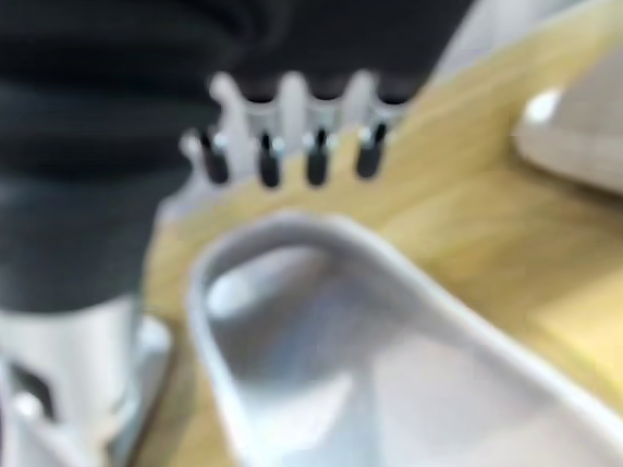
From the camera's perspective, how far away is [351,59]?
0.065 metres

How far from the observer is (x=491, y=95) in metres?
0.232

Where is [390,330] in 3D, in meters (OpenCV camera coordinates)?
(0.033, 0.041, 0.144)

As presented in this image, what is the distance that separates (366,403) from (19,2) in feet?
0.446

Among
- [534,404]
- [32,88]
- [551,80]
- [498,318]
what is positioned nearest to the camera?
[32,88]

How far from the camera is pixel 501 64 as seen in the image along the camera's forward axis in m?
0.232

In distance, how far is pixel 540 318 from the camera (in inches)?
5.18

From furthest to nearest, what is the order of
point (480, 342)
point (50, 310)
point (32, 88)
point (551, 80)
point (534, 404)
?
point (551, 80), point (480, 342), point (534, 404), point (50, 310), point (32, 88)

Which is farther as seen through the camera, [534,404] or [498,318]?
[498,318]

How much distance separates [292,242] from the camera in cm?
16.4

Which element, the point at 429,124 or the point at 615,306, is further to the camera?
the point at 429,124

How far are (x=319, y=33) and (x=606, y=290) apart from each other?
0.448ft

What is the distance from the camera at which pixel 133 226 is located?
0.063 metres

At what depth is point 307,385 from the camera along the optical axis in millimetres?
134

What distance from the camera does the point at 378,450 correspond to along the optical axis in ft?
0.367

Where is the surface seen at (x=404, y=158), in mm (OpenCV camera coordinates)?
(63, -51, 234)

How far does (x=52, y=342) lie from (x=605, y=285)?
0.573ft

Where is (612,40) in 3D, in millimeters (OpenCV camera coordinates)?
(199, -127, 231)

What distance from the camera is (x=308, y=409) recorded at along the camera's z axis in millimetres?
127

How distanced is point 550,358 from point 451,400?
3.7 centimetres

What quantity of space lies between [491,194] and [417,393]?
134 millimetres

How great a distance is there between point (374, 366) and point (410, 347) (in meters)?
0.016

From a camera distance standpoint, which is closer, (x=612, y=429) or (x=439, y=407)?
(x=612, y=429)
